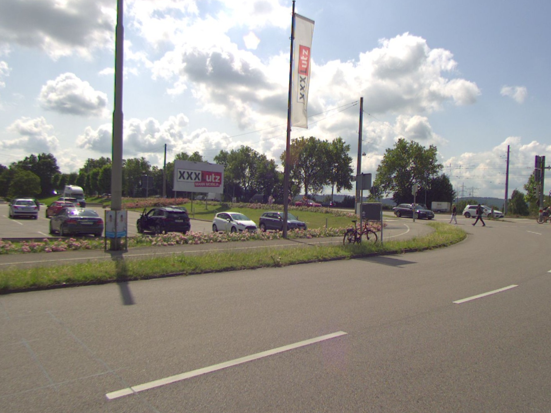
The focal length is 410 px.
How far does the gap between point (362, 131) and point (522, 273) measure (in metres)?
33.7

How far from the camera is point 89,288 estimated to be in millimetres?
8134

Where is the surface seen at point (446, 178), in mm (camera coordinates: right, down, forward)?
(32680, -5096, 78342)

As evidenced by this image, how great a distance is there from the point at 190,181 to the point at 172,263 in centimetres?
4941

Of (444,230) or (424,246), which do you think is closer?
(424,246)

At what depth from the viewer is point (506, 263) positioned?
41.3 feet

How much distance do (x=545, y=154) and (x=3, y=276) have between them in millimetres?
44930

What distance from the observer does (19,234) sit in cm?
2076

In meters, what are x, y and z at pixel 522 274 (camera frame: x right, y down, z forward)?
(6.26, 1.66, 10.35)

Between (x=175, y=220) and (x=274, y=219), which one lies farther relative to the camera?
(x=274, y=219)

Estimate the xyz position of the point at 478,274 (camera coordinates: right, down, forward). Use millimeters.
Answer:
(5088, 1645, 10218)

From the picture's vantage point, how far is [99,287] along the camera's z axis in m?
8.18

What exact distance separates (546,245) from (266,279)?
15.4 meters

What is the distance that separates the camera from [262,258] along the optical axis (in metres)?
11.9

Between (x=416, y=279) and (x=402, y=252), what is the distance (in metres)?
6.31

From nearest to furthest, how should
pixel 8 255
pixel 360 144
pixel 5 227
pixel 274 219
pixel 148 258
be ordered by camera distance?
pixel 148 258, pixel 8 255, pixel 5 227, pixel 274 219, pixel 360 144

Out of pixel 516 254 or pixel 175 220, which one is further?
pixel 175 220

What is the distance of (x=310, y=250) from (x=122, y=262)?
621 cm

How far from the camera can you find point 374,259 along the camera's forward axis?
13.5 m

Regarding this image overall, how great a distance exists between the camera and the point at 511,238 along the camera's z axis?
2203 centimetres

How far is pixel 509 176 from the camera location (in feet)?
236

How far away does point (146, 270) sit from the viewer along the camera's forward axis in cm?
945

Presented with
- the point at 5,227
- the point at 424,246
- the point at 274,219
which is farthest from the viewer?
the point at 274,219
